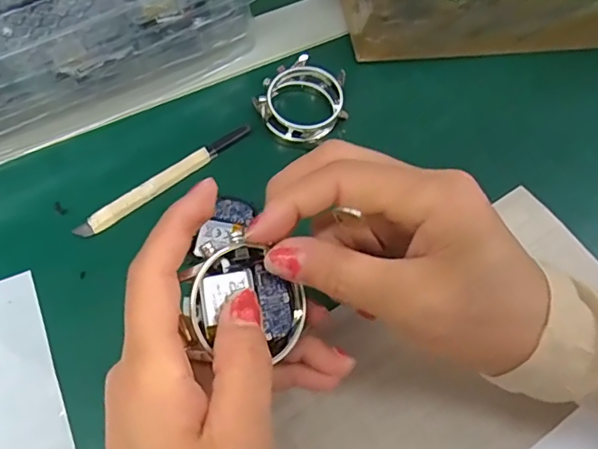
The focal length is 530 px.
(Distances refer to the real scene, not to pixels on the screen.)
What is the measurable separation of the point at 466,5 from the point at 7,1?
27.0cm

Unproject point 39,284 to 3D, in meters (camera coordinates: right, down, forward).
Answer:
(-0.133, 0.030, 0.264)

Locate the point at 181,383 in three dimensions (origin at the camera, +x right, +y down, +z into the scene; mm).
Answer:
(-36, 49, 162)

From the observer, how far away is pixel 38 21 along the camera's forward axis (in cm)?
29.8

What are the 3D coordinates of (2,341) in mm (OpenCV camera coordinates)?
(-143, 57, 249)

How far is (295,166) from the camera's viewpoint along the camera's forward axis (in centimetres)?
20.7

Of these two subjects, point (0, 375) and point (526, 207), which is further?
point (526, 207)

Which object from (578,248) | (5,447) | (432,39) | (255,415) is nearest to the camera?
(255,415)

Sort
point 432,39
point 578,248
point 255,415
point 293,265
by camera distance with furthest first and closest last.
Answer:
point 432,39 → point 578,248 → point 293,265 → point 255,415

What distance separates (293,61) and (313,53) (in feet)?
0.109

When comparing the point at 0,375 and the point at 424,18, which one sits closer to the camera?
the point at 0,375

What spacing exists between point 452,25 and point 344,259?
206 millimetres

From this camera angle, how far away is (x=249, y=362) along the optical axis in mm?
171

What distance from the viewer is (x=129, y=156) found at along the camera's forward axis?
1.106 ft

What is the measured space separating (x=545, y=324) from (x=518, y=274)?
1.9 centimetres

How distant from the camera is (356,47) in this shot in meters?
0.345

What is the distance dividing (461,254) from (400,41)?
20.1 cm

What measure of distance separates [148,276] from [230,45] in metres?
0.218

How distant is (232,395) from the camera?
0.167m

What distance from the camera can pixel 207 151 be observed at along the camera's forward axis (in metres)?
0.303

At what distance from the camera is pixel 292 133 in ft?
1.021

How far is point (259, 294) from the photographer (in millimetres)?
196

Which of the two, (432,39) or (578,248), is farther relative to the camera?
(432,39)
